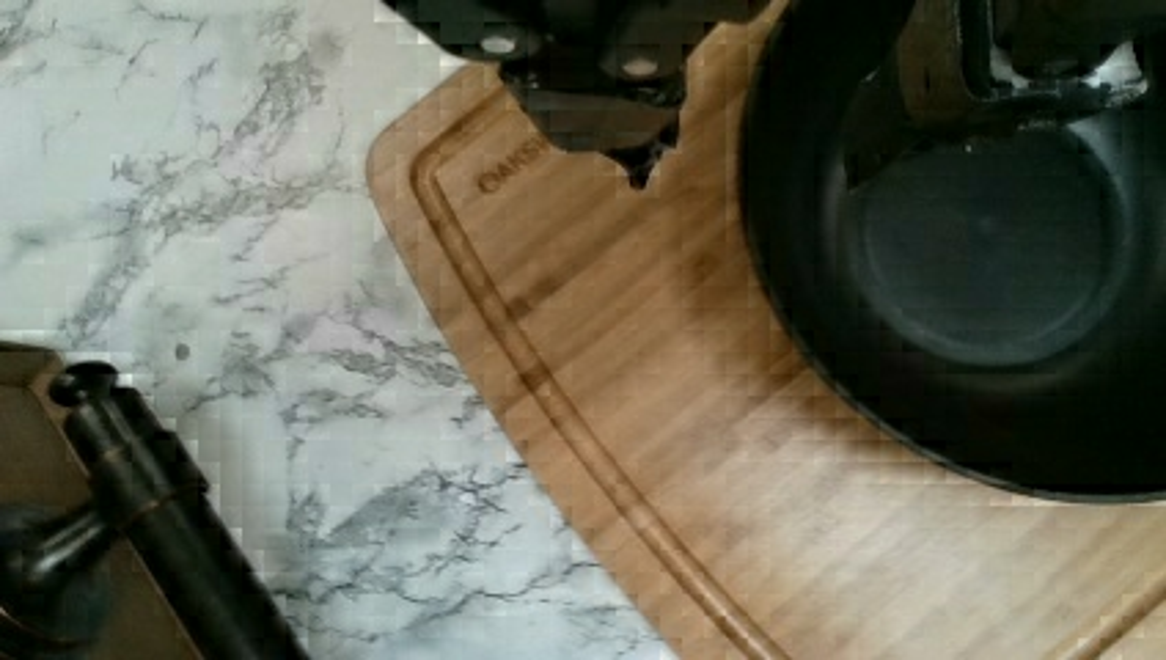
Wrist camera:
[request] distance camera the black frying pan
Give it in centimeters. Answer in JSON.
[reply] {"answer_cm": 27.7}
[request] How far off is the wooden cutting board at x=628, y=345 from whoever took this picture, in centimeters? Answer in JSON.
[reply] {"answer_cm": 28.8}
